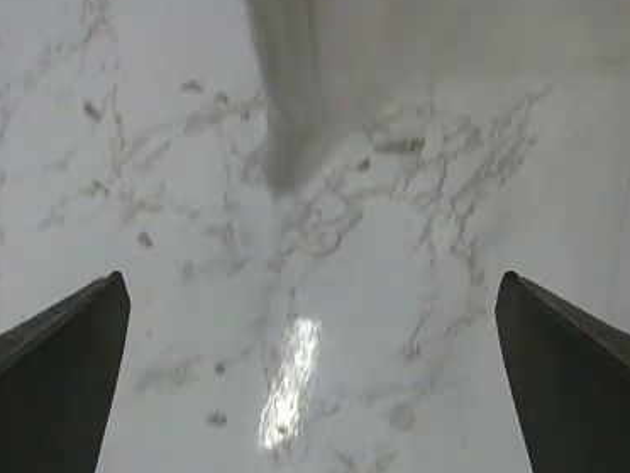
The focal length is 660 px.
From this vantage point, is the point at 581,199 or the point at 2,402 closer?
the point at 2,402

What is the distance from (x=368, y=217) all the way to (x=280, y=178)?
2.08 inches

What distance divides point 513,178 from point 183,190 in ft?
0.578

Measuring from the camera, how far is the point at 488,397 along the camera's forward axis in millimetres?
312

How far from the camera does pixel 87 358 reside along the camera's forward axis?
125mm

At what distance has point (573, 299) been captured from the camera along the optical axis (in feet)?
1.021

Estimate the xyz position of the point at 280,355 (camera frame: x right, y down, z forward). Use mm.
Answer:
(-17, 60, 337)

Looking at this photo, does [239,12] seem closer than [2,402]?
No

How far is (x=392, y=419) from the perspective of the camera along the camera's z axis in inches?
12.58

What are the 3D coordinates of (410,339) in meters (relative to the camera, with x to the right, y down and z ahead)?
(0.047, 0.050, 0.325)

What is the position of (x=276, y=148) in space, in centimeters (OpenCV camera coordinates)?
(-2.1, -4.8, 35.9)

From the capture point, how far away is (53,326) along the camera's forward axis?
4.45 inches

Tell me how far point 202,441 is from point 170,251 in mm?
100

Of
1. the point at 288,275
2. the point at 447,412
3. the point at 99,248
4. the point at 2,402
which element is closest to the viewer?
the point at 2,402

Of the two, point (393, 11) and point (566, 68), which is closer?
point (566, 68)

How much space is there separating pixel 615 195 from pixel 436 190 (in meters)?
0.086

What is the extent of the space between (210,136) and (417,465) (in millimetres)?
202

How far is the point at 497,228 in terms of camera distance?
325 mm

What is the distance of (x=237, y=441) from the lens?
1.096 ft

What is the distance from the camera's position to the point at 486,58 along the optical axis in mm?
343

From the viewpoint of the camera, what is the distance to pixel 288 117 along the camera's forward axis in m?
0.361

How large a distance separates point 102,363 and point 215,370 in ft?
0.700

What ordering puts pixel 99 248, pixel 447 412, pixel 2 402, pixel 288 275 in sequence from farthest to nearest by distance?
pixel 99 248
pixel 288 275
pixel 447 412
pixel 2 402
